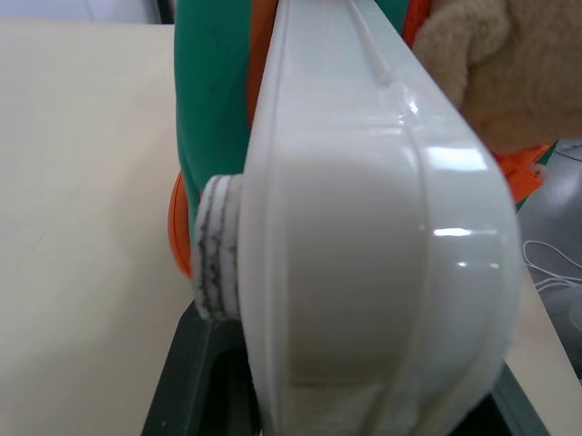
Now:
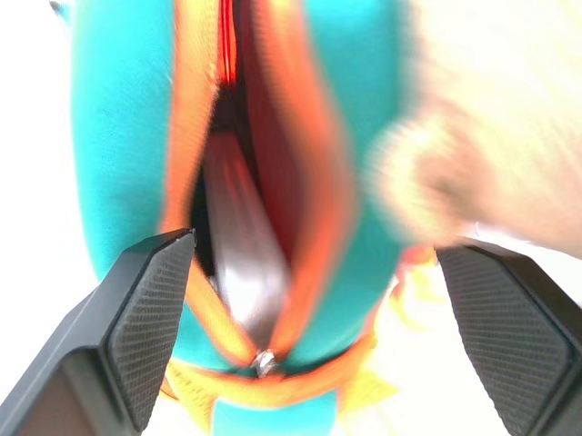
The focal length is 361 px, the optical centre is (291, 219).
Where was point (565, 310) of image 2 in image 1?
on the gripper
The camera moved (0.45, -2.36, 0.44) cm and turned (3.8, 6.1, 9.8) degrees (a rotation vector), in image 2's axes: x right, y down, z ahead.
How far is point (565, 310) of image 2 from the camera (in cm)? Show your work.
Same point in image 1: it moves with the camera, so can't triangulate
Depth ≈ 6.4 cm
